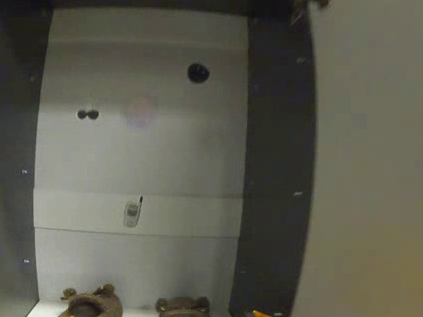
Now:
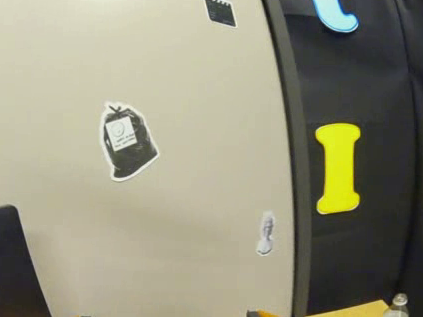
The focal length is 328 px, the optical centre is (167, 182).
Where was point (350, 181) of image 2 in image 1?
hidden
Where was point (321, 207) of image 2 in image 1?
hidden
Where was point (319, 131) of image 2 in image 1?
hidden
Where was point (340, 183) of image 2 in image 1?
hidden
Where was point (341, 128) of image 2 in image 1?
hidden
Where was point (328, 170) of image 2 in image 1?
hidden
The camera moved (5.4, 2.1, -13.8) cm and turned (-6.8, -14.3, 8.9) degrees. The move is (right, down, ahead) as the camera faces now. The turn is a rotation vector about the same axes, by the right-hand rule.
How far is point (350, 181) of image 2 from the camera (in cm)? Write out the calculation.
In image 1: hidden, so can't triangulate
Depth by eye ≈ 105.9 cm
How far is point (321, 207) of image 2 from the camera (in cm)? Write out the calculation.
In image 1: hidden, so can't triangulate
Depth by eye ≈ 108.2 cm
